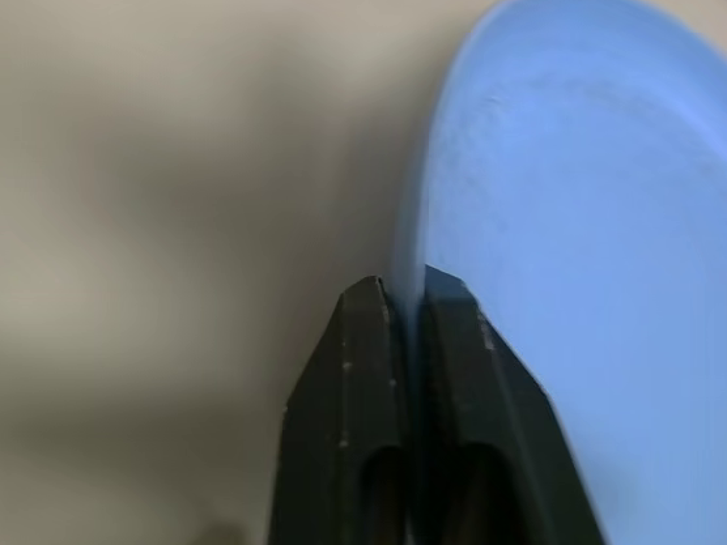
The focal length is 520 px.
which nearer the point at (297, 179) or the point at (568, 222)	The point at (297, 179)
which nearer the point at (71, 192) or the point at (540, 162)	The point at (71, 192)
which nearer the point at (280, 452) or the point at (266, 131)	The point at (280, 452)
spatial distance the point at (297, 179) to the point at (540, 162)	68 mm
lens-to-point at (249, 118) distance	115 mm
distance from the point at (71, 192) to the point at (280, 452)	66 mm
measured distance the point at (568, 222) to the point at (266, 131)	83 mm
